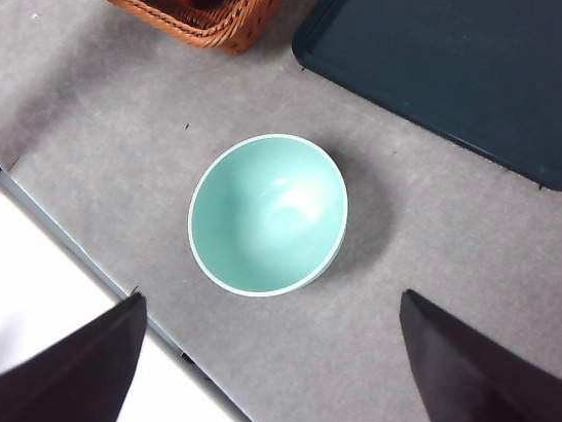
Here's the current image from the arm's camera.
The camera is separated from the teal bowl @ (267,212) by 37.8 centimeters.
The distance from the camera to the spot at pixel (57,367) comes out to 8.4 centimeters.
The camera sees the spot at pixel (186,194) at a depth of 41.9 centimeters.
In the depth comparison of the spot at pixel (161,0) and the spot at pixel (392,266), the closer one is the spot at pixel (392,266).
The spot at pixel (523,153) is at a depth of 33.2 centimeters.
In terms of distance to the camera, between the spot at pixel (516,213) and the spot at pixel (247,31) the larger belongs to the spot at pixel (247,31).
